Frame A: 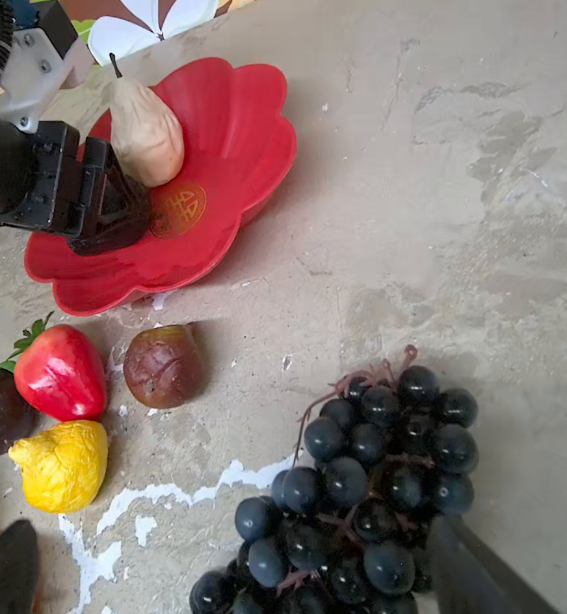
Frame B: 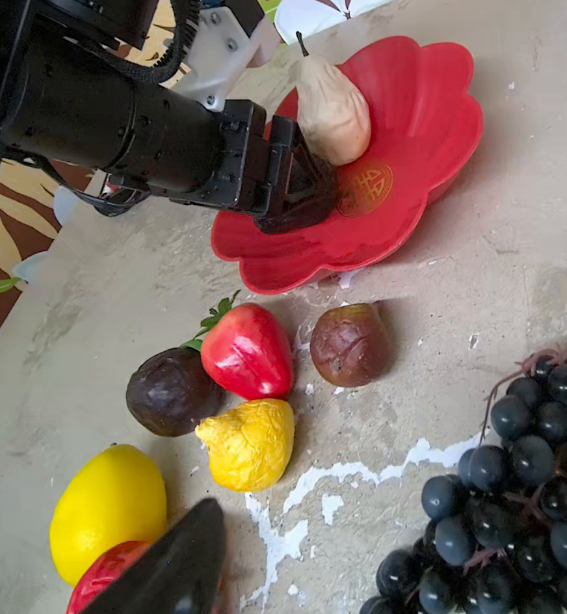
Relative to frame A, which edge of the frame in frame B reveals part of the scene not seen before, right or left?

left

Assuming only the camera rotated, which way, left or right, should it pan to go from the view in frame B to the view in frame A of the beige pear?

right

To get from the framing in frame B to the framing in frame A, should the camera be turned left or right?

right

